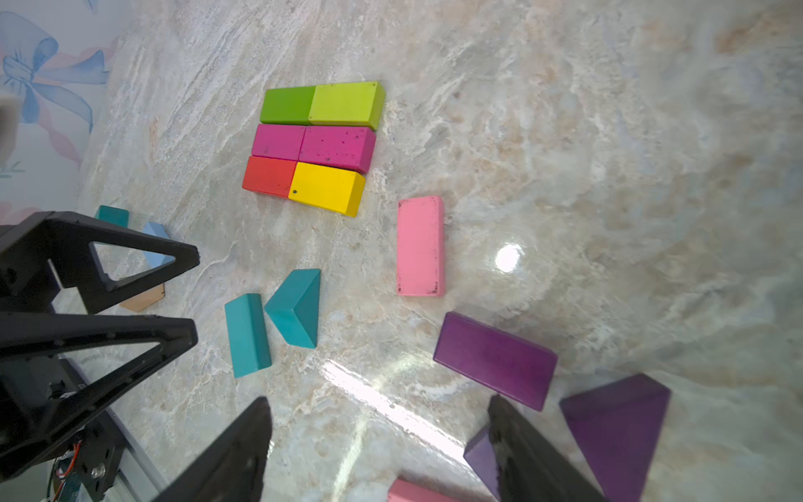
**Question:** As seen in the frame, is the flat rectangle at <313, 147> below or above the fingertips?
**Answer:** The flat rectangle at <313, 147> appears above the fingertips in the frame.

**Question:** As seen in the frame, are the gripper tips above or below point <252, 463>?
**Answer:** In the frame, the gripper tips are above point <252, 463>.

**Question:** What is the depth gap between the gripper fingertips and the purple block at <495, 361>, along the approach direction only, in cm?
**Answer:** Approx. 5.1 centimetres.

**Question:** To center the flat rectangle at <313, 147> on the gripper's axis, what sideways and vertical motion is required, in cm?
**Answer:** About 6.0 centimetres to the left and 5.5 centimetres up.

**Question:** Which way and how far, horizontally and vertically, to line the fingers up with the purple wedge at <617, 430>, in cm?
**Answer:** 9.8 centimetres to the right and 2.8 centimetres down.

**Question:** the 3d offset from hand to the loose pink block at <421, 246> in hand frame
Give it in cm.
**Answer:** The fingertips need to go 2.2 centimetres to the right, 1.0 centimetres up and 10.0 centimetres forward.

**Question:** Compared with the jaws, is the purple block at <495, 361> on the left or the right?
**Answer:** Right, no doubt.

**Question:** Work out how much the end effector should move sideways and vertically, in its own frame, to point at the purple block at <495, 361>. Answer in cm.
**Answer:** Aligning the claw with the purple block at <495, 361> in the end effector's frame takes 6.0 centimetres to the right and 3.1 centimetres down.

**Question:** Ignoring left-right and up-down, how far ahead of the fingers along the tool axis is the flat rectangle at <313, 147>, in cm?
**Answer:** 17.8 centimetres forward.

